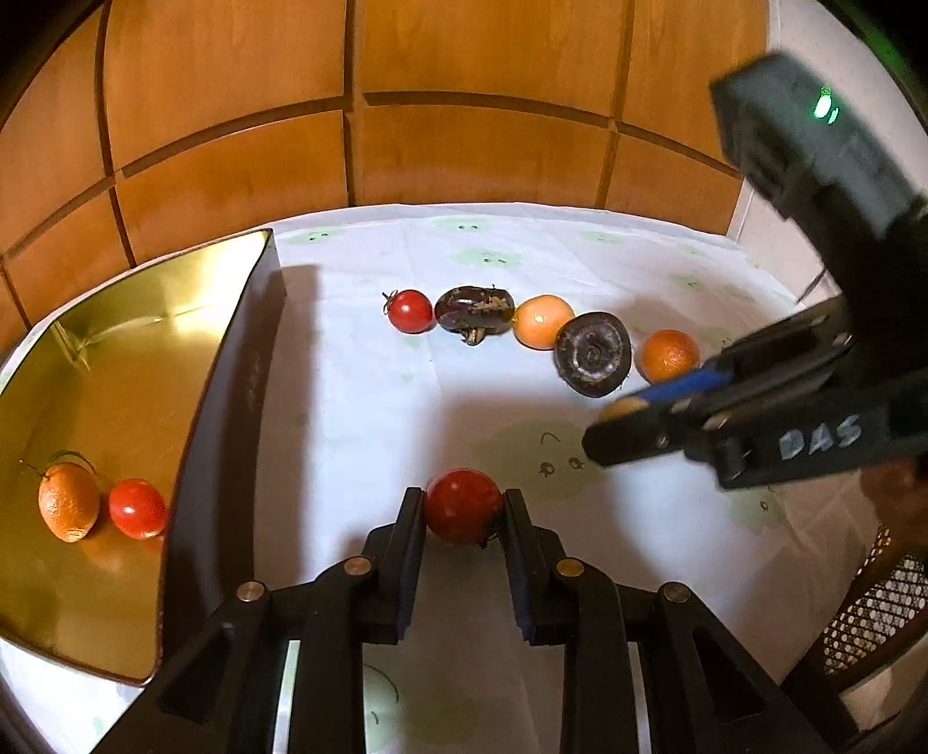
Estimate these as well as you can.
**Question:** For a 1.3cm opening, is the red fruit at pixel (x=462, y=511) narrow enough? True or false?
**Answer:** false

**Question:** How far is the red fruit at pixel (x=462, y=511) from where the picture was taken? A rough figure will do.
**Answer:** About 4in from the camera.

